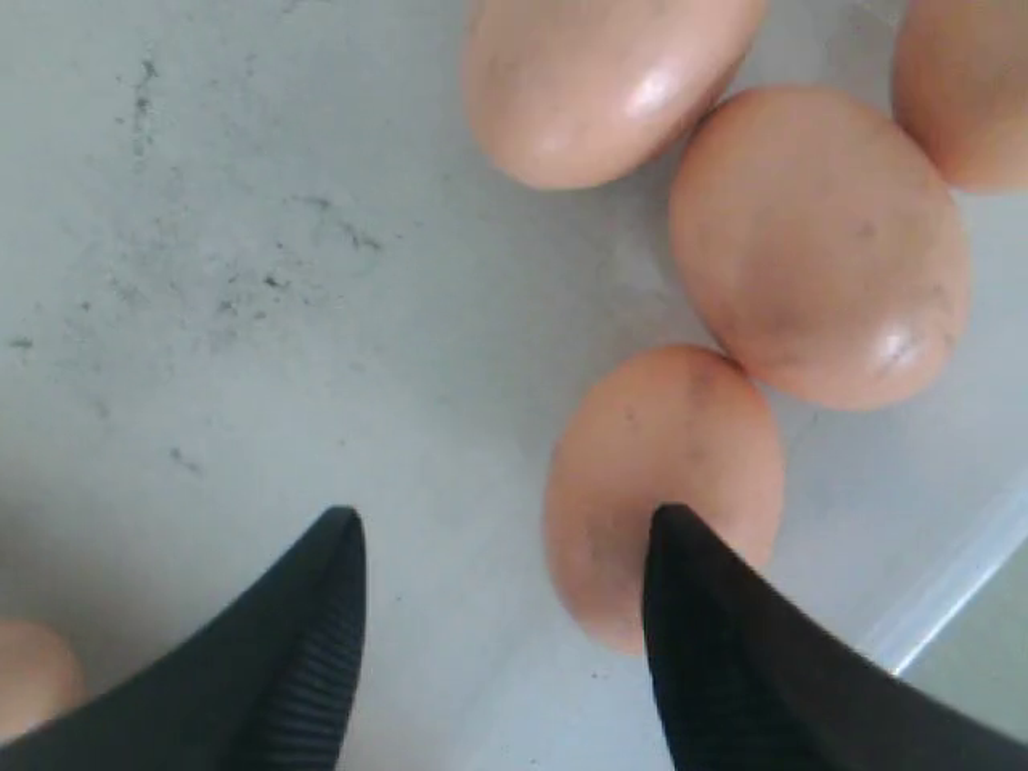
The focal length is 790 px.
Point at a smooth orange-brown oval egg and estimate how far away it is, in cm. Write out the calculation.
Pixel: (580, 89)
Edge pixels: (466, 94), (720, 94)
Apparent size = 720 − 466 = 254 px
Real size ≈ 4.1 cm
Depth = focal length × real size / apparent size = 790 × 4.1 / 254 = 12.8 cm
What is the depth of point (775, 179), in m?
0.120
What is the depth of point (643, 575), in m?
0.130
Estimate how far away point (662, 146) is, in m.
0.130
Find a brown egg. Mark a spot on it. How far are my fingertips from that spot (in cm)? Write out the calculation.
Where the fingertips would meet: pixel (507, 561), depth ≈ 12.0 cm
Brown egg: pixel (819, 240), depth ≈ 11.8 cm
Ahead = object depth − fingertip depth = 11.8 − 12.0 = -0.2 cm
Right of the fingertips ≈ 4.6 cm
Down from the fingertips ≈ -4.8 cm
Total distance = √(ahead² + right² + down²) = √((-0.2)² + 4.6² + (-4.8)²) = 6.7 cm
